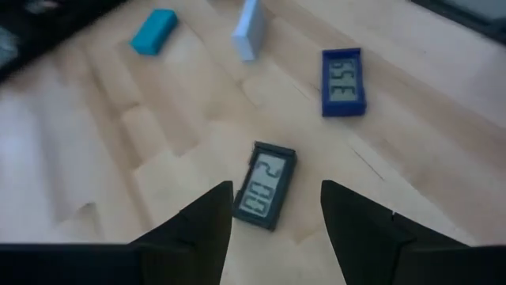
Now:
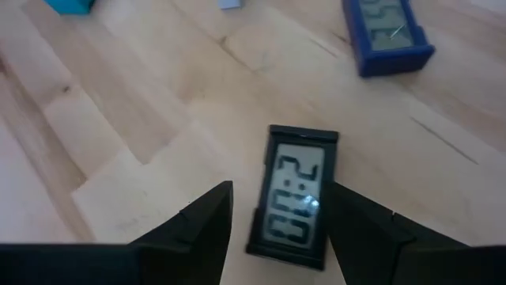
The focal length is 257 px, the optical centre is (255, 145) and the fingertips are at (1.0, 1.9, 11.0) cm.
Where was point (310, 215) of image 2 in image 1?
[269, 198]
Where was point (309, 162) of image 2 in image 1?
[275, 167]
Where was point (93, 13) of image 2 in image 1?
[159, 55]
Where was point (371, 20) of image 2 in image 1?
[334, 80]
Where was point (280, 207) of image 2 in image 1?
[253, 191]
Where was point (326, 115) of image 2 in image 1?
[295, 138]
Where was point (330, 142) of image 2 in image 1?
[290, 156]
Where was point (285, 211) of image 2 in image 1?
[256, 194]
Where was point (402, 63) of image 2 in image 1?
[348, 111]
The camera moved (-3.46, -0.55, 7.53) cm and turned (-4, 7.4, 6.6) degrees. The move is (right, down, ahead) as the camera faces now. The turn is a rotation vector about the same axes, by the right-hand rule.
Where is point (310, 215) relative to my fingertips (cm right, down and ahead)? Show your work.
In image 1: (269, 198)
Lens distortion: small
Without the rotation = (269, 198) rotated by (4, -7.4, -6.6) degrees = (241, 180)
Disparity in x = 241 - 310 = -69 px
Pixels from centre = 241 - 255 = -14 px
Depth = (focal length × move right - pixels from centre × move ahead) / disparity = (257 × (-3.46) - (-14) × 7.53) / (-69) = (-889.22 - (-105.42)) / (-69) = -783.8 / (-69) = 11.4 cm
Right of the camera = (x - centre x) × depth / focal length = (310 - 255) × 11.4 / 257 = 2.4 cm
Down from the camera = (y - centre y) × depth / focal length = (215 - 145) × 11.4 / 257 = 3.1 cm
From the fingertips = (right, down, depth) - fingertips = (2.4, 3.1, 11.4) - (1.0, 1.9, 11.0) = (1.4, 1.2, 0.4) cm
If I closed now, would that point be between the fingertips? maybe
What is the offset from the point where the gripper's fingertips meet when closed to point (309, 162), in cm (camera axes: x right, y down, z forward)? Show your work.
In image 1: (275, 167)
Lens distortion: small
Without the rotation = (275, 167) rotated by (4, -7.4, -6.6) degrees = (243, 148)
Disparity in x = 243 - 309 = -66 px
Pixels from centre = 243 - 255 = -12 px
Depth = (focal length × move right - pixels from centre × move ahead) / disparity = (257 × (-3.46) - (-12) × 7.53) / (-66) = (-889.22 - (-90.36)) / (-66) = -798.86 / (-66) = 12.1 cm
Right of the camera = (x - centre x) × depth / focal length = (309 - 255) × 12.1 / 257 = 2.5 cm
Down from the camera = (y - centre y) × depth / focal length = (162 - 145) × 12.1 / 257 = 0.8 cm
From the fingertips = (right, down, depth) - fingertips = (2.5, 0.8, 12.1) - (1.0, 1.9, 11.0) = (1.5, -1.1, 1.1) cm
If I closed now, would that point be between the fingertips? maybe
